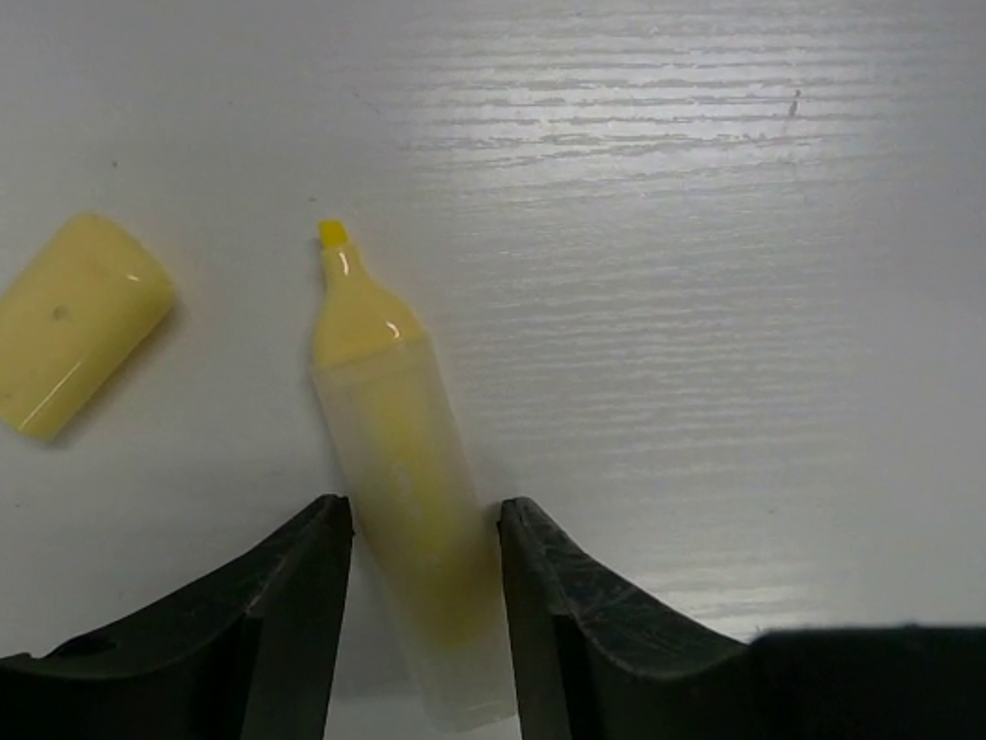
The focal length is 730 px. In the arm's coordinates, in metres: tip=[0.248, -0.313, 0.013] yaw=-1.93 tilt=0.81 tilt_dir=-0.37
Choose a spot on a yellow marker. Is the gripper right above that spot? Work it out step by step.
Yellow marker: pixel (377, 377)
Where the gripper would land: (418, 509)
Gap right in the image ≈ -0.008 m
Gap up in the image ≈ 0.027 m
Image right, in the arm's axes = (cos(yaw), sin(yaw)) = (cos(-1.93), sin(-1.93)) = (-0.352, -0.936)
Image up, in the arm's axes = (-sin(yaw), cos(yaw)) = (0.936, -0.352)
Move = gap right · image right + gap up · image up = -0.008 · (-0.352, -0.936) + 0.027 · (0.936, -0.352) = (0.028, -0.002) m
New position = tip + move = (0.248, -0.313) + (0.028, -0.002) = (0.276, -0.315) m
Distance to move = √(0.028² + (-0.002)²) = 0.028 m
Lined up (within 0.02 m)? 0.028 ≥ 0.02, so no
